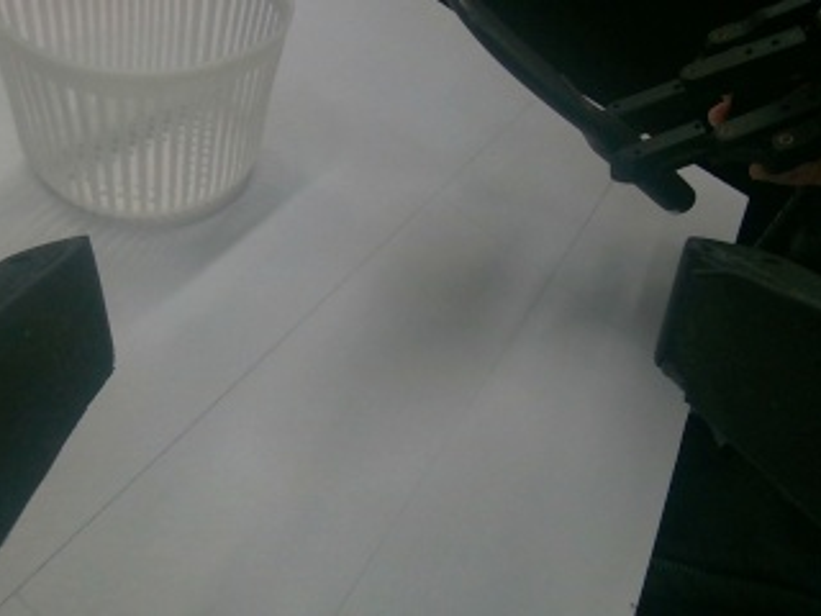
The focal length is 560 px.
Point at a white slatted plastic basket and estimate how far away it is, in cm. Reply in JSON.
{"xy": [139, 75], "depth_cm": 21.1}
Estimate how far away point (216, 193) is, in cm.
29.8
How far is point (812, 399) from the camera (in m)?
0.065
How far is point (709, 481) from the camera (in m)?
0.301
